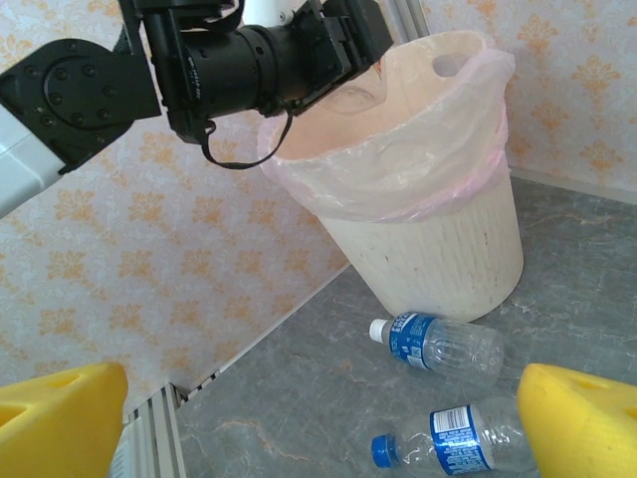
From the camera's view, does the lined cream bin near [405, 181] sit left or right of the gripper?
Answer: right
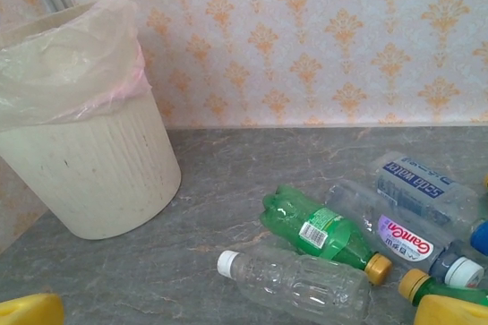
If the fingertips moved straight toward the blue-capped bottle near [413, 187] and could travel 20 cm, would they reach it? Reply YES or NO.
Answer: NO
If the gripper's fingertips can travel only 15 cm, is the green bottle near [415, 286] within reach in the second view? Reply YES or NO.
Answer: NO
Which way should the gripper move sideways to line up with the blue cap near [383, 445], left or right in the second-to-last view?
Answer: right
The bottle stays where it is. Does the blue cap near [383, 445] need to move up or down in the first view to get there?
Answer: up
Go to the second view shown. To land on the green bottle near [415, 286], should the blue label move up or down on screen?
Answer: down
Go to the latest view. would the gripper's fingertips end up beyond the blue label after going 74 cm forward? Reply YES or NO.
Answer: YES
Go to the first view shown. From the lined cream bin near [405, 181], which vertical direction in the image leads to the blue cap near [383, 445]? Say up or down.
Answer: down
